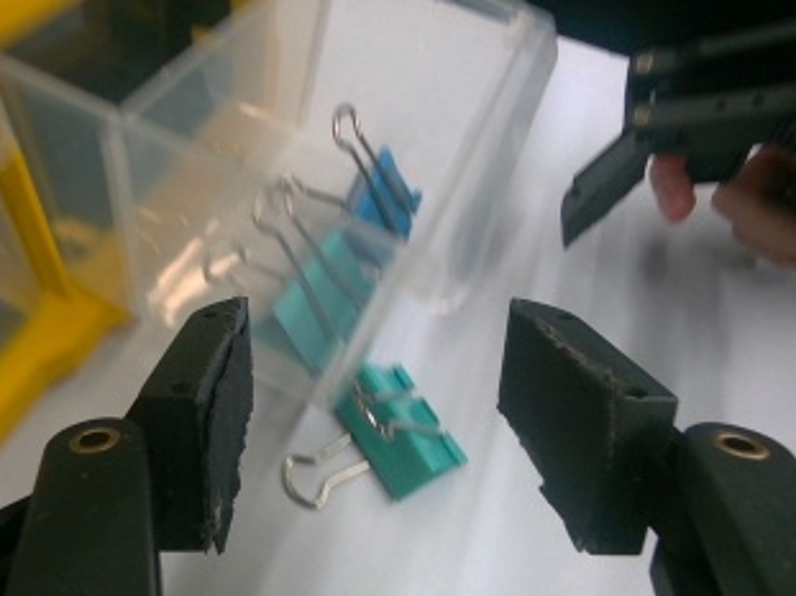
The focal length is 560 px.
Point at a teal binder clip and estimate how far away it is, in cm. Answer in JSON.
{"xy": [410, 451], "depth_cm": 16.9}
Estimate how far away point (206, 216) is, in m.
0.123
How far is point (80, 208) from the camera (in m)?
0.137
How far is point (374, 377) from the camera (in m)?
0.183
